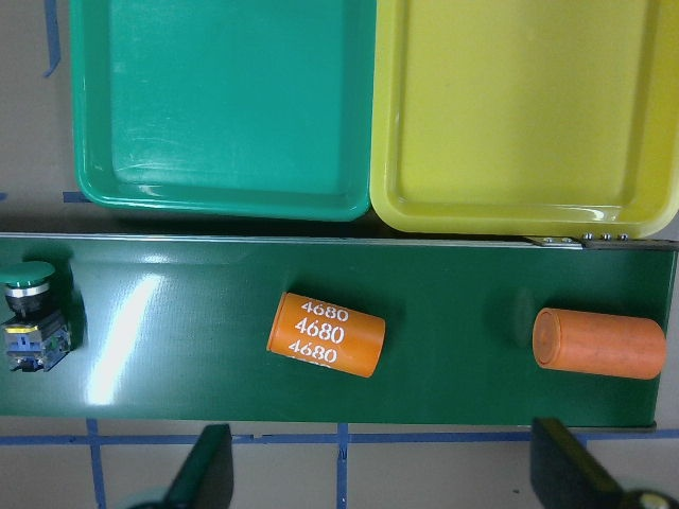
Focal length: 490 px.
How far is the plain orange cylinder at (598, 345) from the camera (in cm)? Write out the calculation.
Physical size ≈ 4.6 cm
Edge pixels: (596, 374), (602, 314)
Size in pixels = √((602 - 596)² + (374 - 314)²) = 60 px
Depth = focal length × physical size / size in pixels = 490 × 4.6 / 60 = 37.6 cm
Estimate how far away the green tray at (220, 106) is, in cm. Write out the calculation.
Physical size ≈ 24.1 cm
Edge pixels: (74, 110), (370, 110)
Size in pixels = 370 - 74 = 296 px
Depth = focal length × physical size / size in pixels = 490 × 24.1 / 296 = 39.9 cm
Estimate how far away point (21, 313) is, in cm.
35.9
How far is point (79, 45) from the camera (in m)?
0.393
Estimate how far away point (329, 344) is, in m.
0.356
